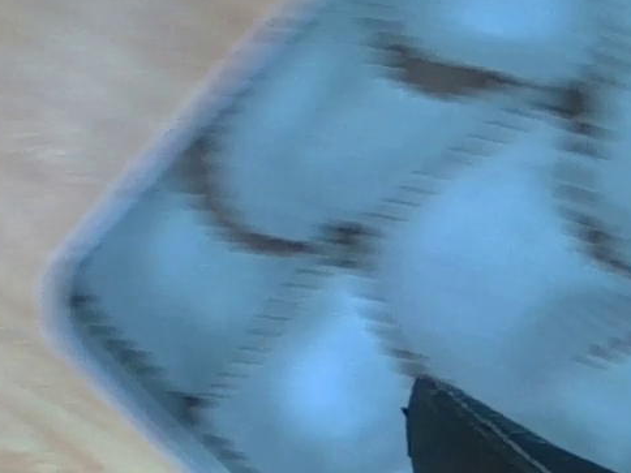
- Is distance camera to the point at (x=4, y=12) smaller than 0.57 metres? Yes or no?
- Yes.
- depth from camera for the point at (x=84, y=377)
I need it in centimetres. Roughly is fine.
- Approx. 27 centimetres.
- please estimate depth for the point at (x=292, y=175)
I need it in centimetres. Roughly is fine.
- Approx. 26 centimetres.
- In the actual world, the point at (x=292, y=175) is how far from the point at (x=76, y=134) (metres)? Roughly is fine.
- Approx. 0.07 metres.
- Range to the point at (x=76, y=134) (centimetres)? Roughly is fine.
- Approx. 25 centimetres.
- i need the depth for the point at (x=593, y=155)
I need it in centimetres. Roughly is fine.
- Approx. 26 centimetres.
